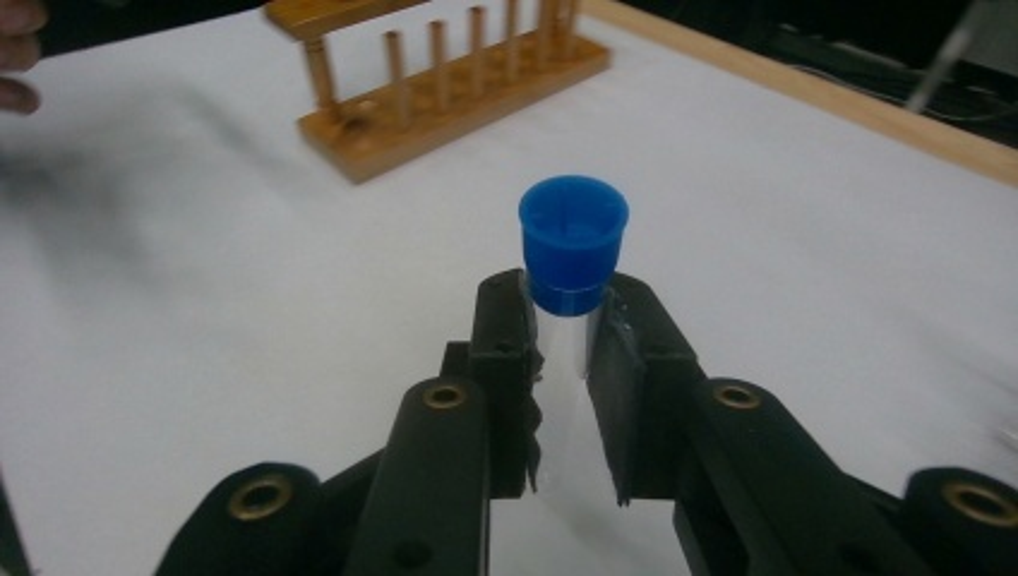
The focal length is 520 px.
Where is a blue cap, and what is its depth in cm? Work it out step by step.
Pixel: (575, 210)
Edges: (573, 176), (573, 315)
Span in the image = 315 - 176 = 139 px
Actual span: about 2.1 cm
Distance from the camera = focal length * actual span / span in the image = 520 * 2.1 / 139 = 7.9 cm
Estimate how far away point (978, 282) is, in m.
0.273
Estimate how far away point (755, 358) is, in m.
0.237
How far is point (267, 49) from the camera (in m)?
0.431
